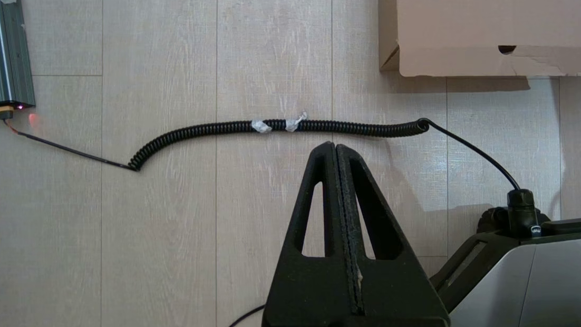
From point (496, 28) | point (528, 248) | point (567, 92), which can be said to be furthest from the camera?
point (567, 92)

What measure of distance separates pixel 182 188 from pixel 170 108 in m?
0.141

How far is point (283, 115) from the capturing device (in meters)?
0.598

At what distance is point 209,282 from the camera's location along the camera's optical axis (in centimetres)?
59.5

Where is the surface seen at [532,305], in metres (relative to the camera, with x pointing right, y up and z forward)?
(0.259, -0.152, 0.346)

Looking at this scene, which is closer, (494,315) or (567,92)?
(494,315)

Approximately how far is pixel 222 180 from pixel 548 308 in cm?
48.8

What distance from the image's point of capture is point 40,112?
61.1 centimetres

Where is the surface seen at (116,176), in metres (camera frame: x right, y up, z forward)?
(-0.305, -0.023, 0.605)

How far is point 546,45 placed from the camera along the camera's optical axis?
45.6cm

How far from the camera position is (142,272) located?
1.970 feet

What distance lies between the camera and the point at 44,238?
610 millimetres

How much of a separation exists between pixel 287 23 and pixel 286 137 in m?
0.201

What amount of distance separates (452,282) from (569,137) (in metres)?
0.417

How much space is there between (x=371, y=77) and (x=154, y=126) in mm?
391

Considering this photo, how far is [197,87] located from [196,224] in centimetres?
24.1

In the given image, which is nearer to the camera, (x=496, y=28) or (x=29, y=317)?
(x=496, y=28)

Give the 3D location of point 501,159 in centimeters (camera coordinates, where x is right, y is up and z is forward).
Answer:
(37.1, 0.8, 57.9)

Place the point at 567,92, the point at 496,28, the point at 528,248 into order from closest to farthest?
1. the point at 528,248
2. the point at 496,28
3. the point at 567,92

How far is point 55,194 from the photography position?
1.999 ft

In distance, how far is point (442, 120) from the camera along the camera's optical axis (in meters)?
0.585

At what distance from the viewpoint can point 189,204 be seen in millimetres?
599

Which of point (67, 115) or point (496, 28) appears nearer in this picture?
point (496, 28)
